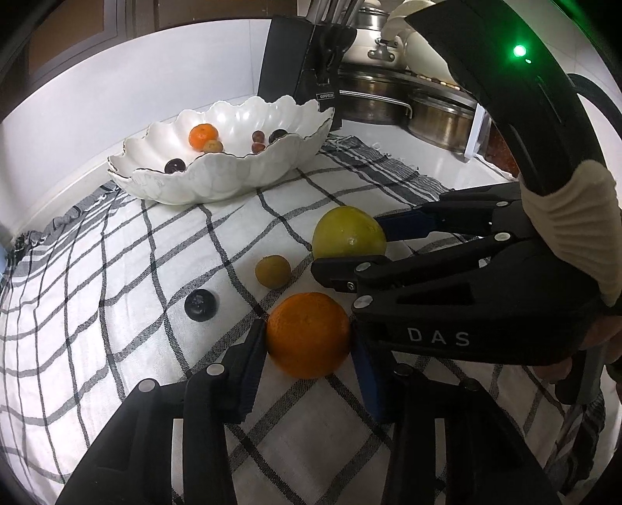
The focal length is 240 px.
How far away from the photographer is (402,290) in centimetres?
7.4

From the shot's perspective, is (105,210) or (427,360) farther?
(105,210)

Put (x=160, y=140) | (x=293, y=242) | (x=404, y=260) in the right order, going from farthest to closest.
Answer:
(x=160, y=140) > (x=293, y=242) > (x=404, y=260)

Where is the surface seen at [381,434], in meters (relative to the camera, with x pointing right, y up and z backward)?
(0.038, -0.088, -0.096)

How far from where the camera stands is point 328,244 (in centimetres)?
14.0

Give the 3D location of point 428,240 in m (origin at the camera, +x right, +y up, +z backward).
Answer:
(0.106, 0.021, -0.191)

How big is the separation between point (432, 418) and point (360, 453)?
0.067 m

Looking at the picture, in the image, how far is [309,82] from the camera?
0.295m

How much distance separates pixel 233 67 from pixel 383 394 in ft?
1.763

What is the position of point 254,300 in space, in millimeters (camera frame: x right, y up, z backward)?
(-36, -24, -153)

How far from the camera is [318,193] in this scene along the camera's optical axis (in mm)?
236

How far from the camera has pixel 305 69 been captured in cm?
27.5

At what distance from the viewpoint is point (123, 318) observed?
0.138 m

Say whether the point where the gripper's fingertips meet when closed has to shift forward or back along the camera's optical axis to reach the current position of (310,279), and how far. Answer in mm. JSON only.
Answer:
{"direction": "forward", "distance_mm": 33}

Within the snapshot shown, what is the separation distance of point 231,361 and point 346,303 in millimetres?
89

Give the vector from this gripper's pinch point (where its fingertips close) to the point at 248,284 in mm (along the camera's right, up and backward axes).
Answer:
(-41, 21, -31)

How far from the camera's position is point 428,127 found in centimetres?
35.8

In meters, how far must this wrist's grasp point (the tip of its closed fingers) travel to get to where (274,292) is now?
0.038

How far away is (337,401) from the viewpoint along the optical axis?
0.111m

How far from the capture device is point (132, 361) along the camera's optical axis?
0.118 metres

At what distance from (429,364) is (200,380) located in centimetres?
12.3

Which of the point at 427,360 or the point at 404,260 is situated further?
the point at 427,360

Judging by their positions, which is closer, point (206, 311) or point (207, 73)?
point (206, 311)

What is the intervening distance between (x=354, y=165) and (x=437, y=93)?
0.798 feet

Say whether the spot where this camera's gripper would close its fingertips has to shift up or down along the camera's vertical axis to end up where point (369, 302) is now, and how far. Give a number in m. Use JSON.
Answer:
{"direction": "up", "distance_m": 0.022}

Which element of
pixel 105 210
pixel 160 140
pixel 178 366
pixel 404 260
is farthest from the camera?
pixel 160 140

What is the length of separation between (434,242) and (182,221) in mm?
237
